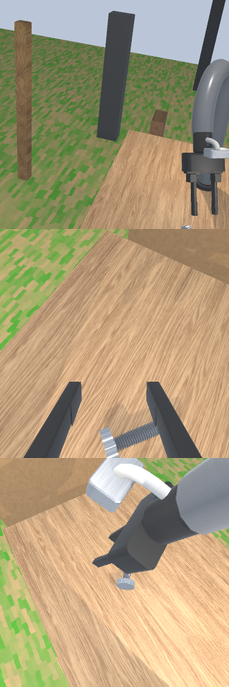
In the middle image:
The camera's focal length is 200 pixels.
Distance of the bolt at [126, 438] from the lens? 26cm
I need to know which is nearer the camera, pixel [68, 361] or pixel [27, 438]. pixel [27, 438]
What's nearer the camera in this picture, pixel [4, 326] or pixel [209, 441]? pixel [209, 441]
Quick one: depth of pixel [193, 406]? 32cm
Depth estimate for pixel [94, 425], please. 30cm
